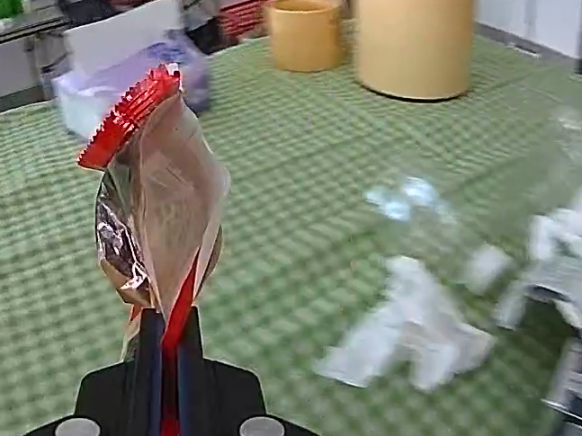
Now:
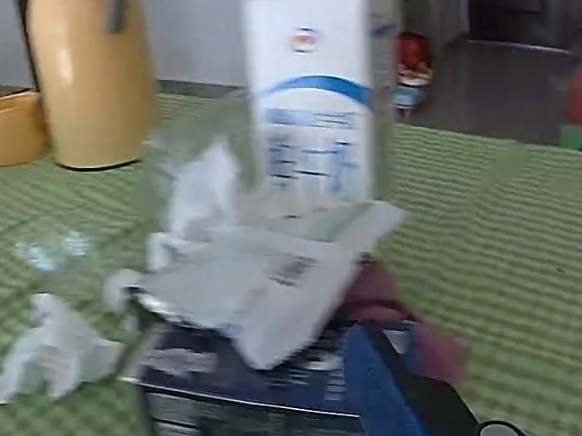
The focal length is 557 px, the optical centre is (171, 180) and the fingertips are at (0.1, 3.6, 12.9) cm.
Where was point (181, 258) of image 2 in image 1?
[575, 259]
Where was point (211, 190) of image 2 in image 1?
out of view
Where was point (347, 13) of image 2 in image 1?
out of view
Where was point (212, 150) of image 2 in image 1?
out of view
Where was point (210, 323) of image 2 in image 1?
out of view
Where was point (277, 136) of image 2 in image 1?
out of view
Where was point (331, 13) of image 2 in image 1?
out of view
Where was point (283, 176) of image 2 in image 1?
out of view
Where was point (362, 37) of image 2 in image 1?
out of view
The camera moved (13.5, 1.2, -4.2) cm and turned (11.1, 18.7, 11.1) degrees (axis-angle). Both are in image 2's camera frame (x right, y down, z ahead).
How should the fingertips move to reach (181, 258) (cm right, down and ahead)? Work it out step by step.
Same point in image 1: (575, 259)
Lens distortion: too large to triangulate
Depth by eye ≈ 30.9 cm
Right of the camera = (x − centre x) × depth / focal length = (181 − 171) × 30.9 / 557 = 0.6 cm
Down from the camera = (y − centre y) × depth / focal length = (258 − 180) × 30.9 / 557 = 4.3 cm
Offset = (right, down, depth) − fingertips = (0.6, 4.3, 30.9) − (0.1, 3.6, 12.9) = (0.5, 0.7, 18.0) cm
Would the fingertips close on that exact spot? no
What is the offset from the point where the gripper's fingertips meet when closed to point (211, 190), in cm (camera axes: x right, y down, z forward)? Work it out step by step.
Same point in image 1: out of view, so can't triangulate
Depth by eye ≈ 31.7 cm
Right of the camera = (x − centre x) × depth / focal length = (211 − 171) × 31.7 / 557 = 2.3 cm
Down from the camera = (y − centre y) × depth / focal length = (190 − 180) × 31.7 / 557 = 0.6 cm
Offset = (right, down, depth) − fingertips = (2.3, 0.6, 31.7) − (0.1, 3.6, 12.9) = (2.2, -3.0, 18.8) cm
Would the fingertips close on that exact spot? no
